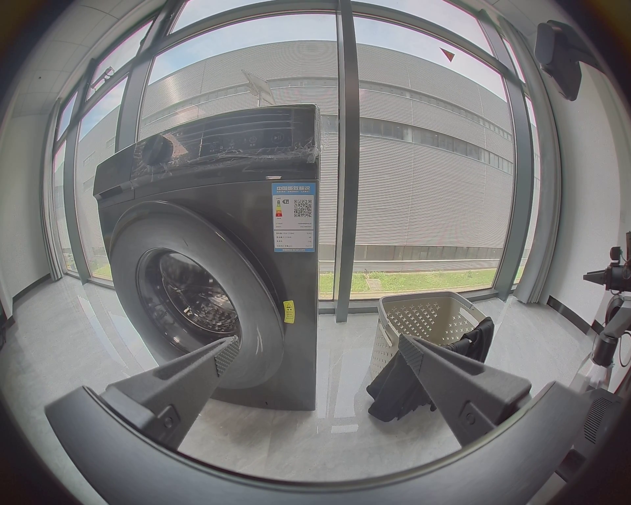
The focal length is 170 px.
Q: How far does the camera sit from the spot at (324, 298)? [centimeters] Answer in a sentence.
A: From where the picture was taken, the spot at (324, 298) is about 107.3 cm away.
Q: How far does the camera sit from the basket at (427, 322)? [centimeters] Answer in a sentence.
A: From where the picture was taken, the basket at (427, 322) is about 62.5 cm away.
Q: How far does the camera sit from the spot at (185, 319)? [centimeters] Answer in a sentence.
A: From where the picture was taken, the spot at (185, 319) is about 41.7 cm away.
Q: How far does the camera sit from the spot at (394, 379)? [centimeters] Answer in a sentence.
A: From where the picture was taken, the spot at (394, 379) is about 37.5 cm away.
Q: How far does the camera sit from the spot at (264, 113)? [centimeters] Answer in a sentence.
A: From where the picture was taken, the spot at (264, 113) is about 20.8 cm away.
